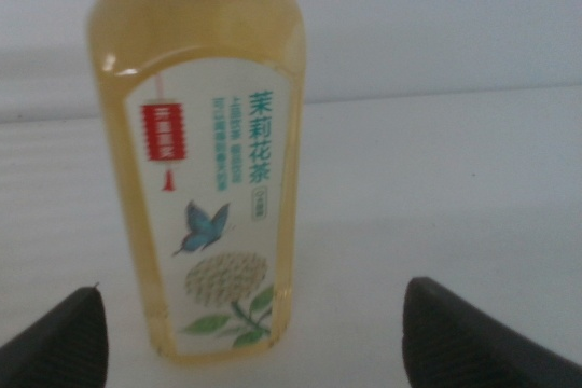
Exercise: find the lateral displacement from the fingertips to the tea bottle seen at x=205, y=183. (Unit: cm) -> left: 1.4 centimetres
how far forward must the claw go to be level with the tea bottle seen at x=205, y=183
(Unit: cm) -> approximately 3.7 centimetres
In the image seen by the wrist camera, must the arm shift upward or downward to aim at the tea bottle seen at x=205, y=183? -> up
